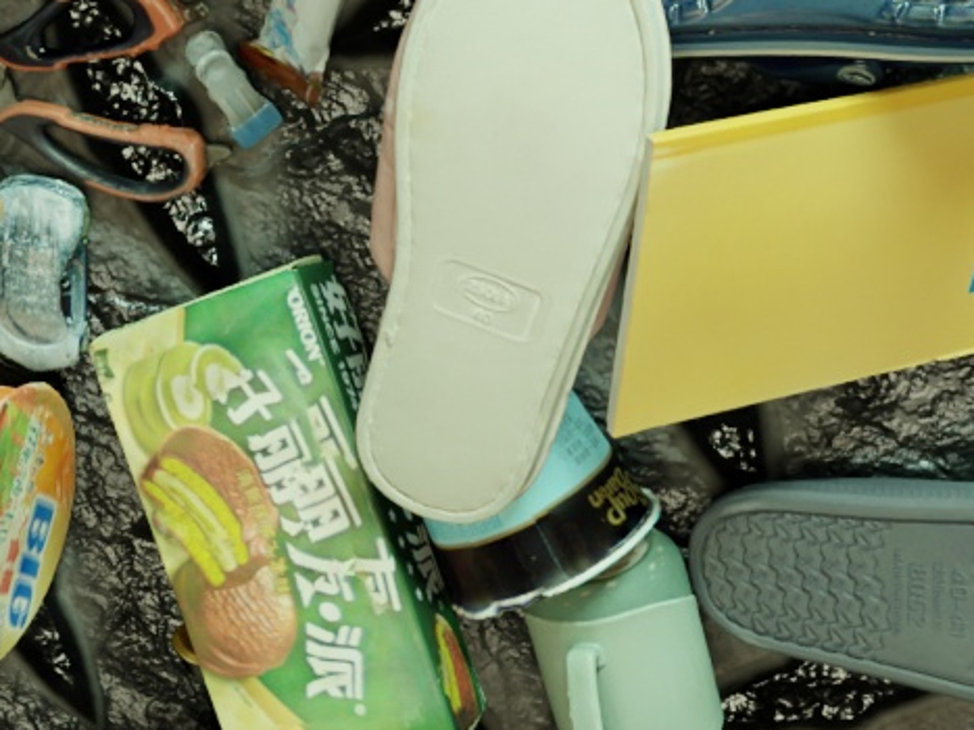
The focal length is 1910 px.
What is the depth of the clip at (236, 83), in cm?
86.7
